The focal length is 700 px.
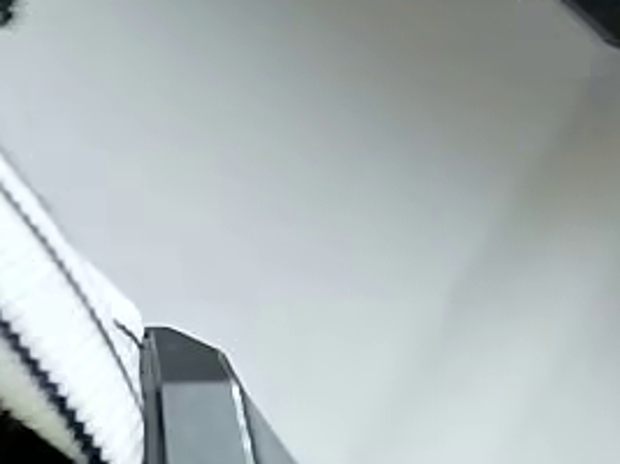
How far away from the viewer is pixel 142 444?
6.3 cm

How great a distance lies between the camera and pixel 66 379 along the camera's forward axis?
61mm

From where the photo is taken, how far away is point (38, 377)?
60 mm

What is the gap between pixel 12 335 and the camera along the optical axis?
6.0cm

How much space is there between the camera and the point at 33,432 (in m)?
0.06

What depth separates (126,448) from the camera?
0.204 feet
